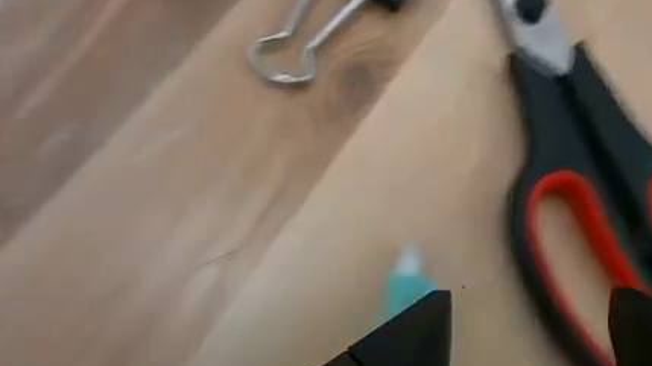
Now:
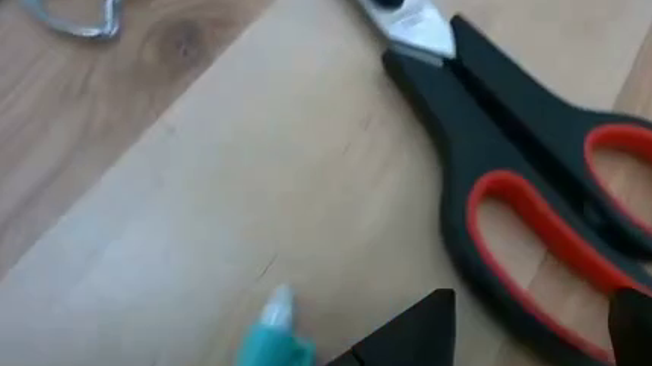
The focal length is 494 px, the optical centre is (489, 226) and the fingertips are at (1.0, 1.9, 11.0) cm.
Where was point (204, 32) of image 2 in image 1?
[371, 72]
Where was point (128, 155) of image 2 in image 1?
[325, 177]
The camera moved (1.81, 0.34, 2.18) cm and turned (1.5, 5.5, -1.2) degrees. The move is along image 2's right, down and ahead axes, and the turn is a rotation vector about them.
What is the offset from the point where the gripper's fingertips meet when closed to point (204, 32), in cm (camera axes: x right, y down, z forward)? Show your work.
Same point in image 1: (371, 72)
Lens distortion: small
Without the rotation = (371, 72) rotated by (-1.5, -5.5, 1.2) degrees = (324, 79)
Disparity in x = 324 - 204 = 120 px
Pixels from centre = 324 - 489 = -165 px
Depth = (focal length * move right - pixels from centre * move ahead) / disparity = (494 * 1.81 - (-165) * 2.18) / 120 = (894.14 - (-359.7)) / 120 = 1253.84 / 120 = 10.4 cm
Right of the camera = (x - centre x) * depth / focal length = (204 - 489) * 10.4 / 494 = -6.0 cm
Down from the camera = (y - centre y) * depth / focal length = (32 - 226) * 10.4 / 494 = -4.1 cm
From the fingertips = (right, down, depth) - fingertips = (-6.0, -4.1, 10.4) - (1.0, 1.9, 11.0) = (-7.0, -6.0, -0.6) cm
Between the fingers? no
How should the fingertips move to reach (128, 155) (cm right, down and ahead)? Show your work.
Same point in image 1: (325, 177)
Lens distortion: small
Without the rotation = (325, 177) rotated by (-1.5, -5.5, 1.2) degrees = (272, 184)
Disparity in x = 272 - 128 = 144 px
Pixels from centre = 272 - 489 = -217 px
Depth = (focal length * move right - pixels from centre * move ahead) / disparity = (494 * 1.81 - (-217) * 2.18) / 144 = (894.14 - (-473.06)) / 144 = 1367.2 / 144 = 9.5 cm
Right of the camera = (x - centre x) * depth / focal length = (128 - 489) * 9.5 / 494 = -6.9 cm
Down from the camera = (y - centre y) * depth / focal length = (155 - 226) * 9.5 / 494 = -1.4 cm
From the fingertips = (right, down, depth) - fingertips = (-6.9, -1.4, 9.5) - (1.0, 1.9, 11.0) = (-7.9, -3.3, -1.5) cm
Between the fingers? no
